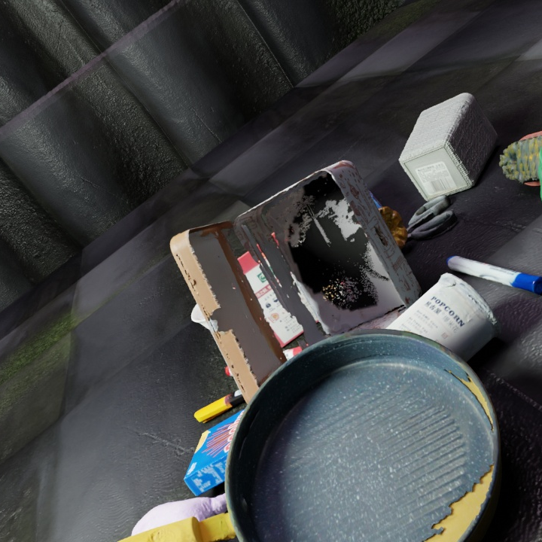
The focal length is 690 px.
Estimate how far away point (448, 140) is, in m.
0.883
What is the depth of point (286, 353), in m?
0.815
